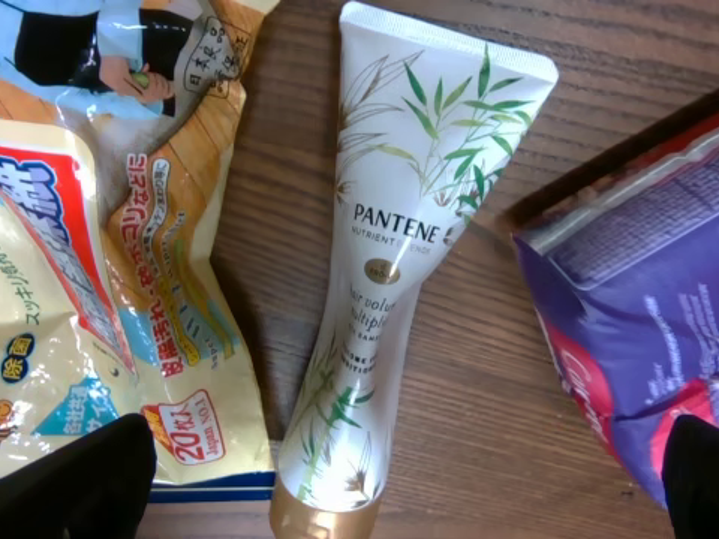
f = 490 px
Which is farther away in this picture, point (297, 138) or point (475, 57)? point (297, 138)
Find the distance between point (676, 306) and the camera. approx. 0.155 m
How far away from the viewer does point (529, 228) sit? approx. 0.181 m
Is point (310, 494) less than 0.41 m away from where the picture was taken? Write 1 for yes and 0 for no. 1
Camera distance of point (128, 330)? approx. 0.175 m
